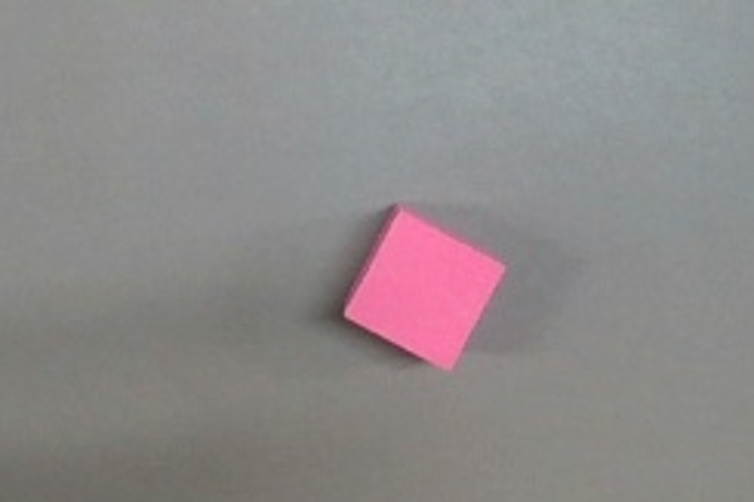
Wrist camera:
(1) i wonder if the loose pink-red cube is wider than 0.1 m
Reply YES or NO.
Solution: NO.
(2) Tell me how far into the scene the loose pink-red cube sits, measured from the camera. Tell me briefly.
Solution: About 0.58 m from the camera.
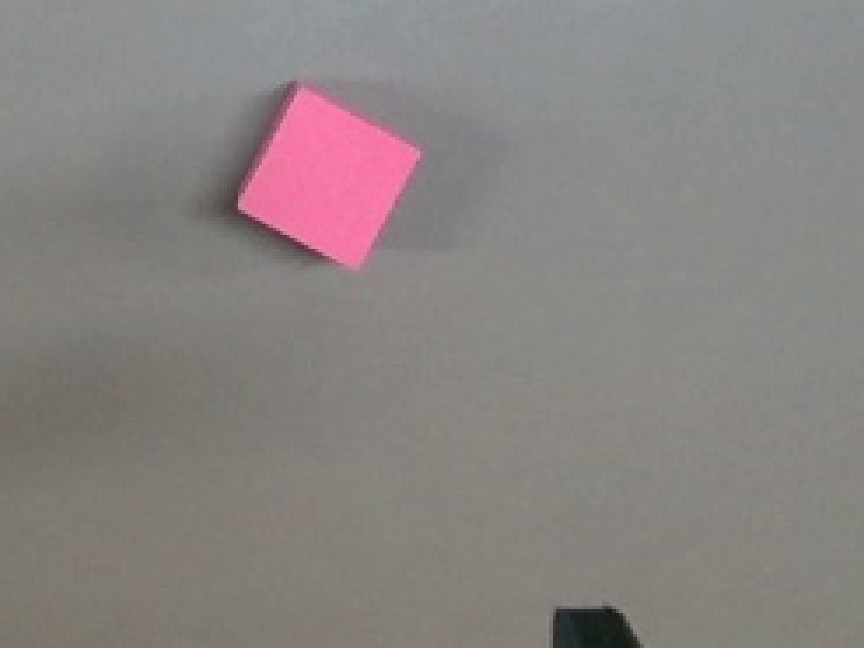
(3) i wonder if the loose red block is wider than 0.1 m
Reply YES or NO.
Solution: NO.
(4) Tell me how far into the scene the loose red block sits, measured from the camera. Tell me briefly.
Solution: About 0.58 m from the camera.
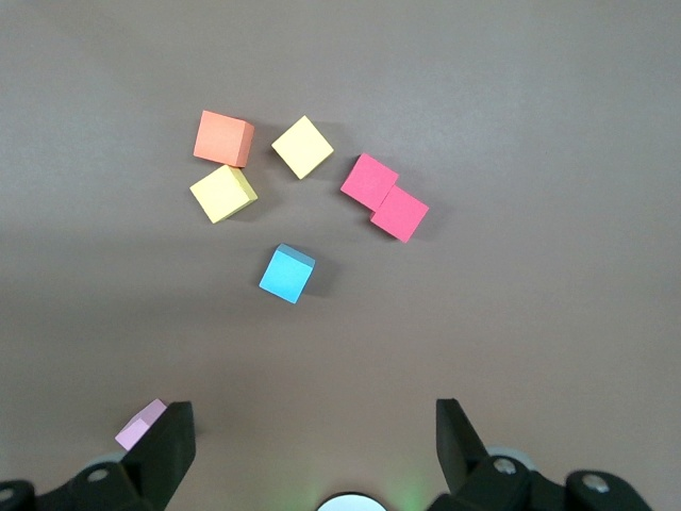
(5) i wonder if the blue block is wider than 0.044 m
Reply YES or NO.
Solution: YES.
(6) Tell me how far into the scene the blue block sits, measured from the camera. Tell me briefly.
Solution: About 0.59 m from the camera.
